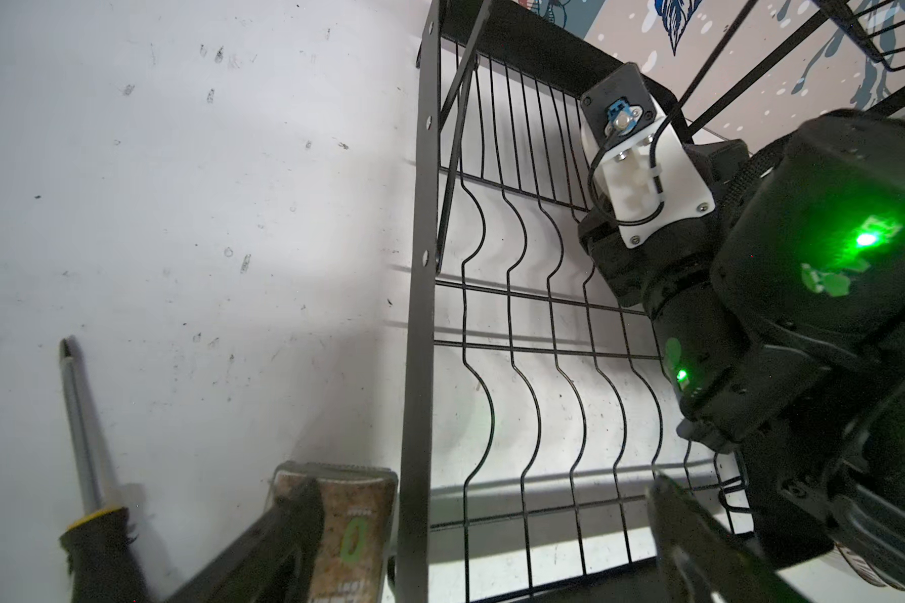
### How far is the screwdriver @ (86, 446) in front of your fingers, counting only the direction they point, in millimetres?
About 43 millimetres, forward only.

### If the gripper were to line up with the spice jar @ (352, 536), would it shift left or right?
Left.

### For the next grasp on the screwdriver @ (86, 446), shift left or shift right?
Confirmed: left.

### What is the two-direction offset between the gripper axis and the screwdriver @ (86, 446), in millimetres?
Move 167 millimetres to the left and 30 millimetres down.

